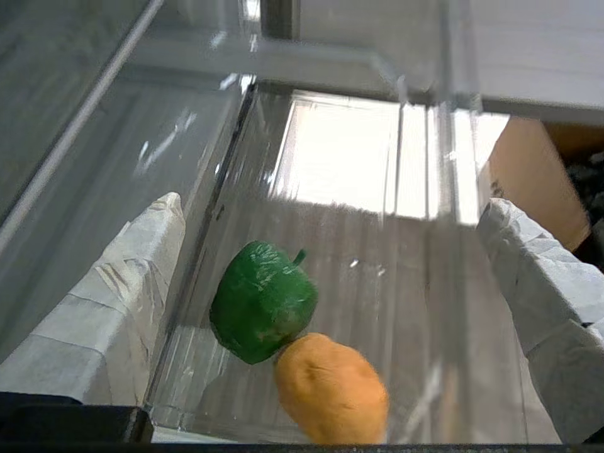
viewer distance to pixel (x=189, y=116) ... 491mm
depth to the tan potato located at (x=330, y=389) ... 285mm
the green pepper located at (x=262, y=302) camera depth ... 320mm
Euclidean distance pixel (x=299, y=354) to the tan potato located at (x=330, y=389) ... 34mm
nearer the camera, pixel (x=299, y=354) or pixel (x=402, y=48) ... Pixel (x=299, y=354)
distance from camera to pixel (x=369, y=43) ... 454mm
